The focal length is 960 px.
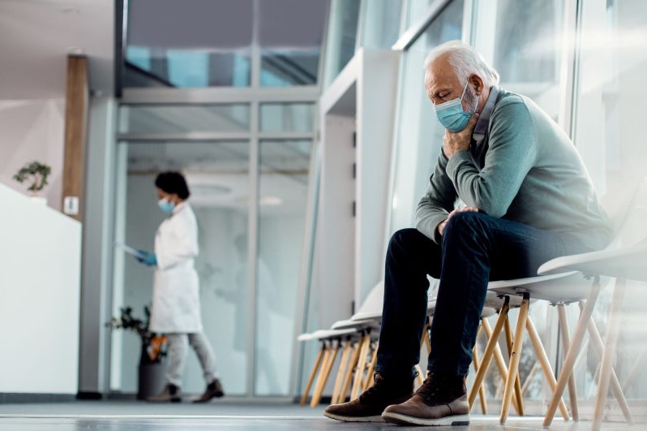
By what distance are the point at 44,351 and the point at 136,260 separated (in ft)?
10.1

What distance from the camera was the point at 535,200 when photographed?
8.03ft

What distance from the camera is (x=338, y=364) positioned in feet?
24.0

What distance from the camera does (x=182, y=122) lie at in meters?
9.08

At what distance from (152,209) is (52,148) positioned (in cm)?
107

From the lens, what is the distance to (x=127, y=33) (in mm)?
9188

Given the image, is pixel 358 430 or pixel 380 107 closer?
pixel 358 430

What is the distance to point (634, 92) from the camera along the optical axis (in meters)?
3.36

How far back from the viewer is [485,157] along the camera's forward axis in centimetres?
250

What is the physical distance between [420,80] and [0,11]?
9.35 feet

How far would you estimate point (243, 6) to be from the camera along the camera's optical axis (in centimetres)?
941

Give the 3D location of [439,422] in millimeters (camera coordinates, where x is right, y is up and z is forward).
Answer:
(262, -468, 2155)

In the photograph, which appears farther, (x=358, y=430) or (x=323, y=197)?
(x=323, y=197)

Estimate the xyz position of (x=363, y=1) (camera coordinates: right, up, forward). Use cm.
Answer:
(33, 176, 792)

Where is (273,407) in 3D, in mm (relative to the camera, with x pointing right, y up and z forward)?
(-320, -1235, 6146)

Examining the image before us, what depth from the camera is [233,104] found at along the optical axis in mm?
9135

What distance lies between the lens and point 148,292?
348 inches

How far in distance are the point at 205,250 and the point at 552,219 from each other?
22.4ft

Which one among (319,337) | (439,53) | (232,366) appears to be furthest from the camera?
(232,366)

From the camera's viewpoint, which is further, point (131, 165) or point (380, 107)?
point (131, 165)

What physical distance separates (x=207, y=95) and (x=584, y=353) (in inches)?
241

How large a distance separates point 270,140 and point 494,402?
495 cm

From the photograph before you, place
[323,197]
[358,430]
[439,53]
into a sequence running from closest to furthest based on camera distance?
[358,430], [439,53], [323,197]
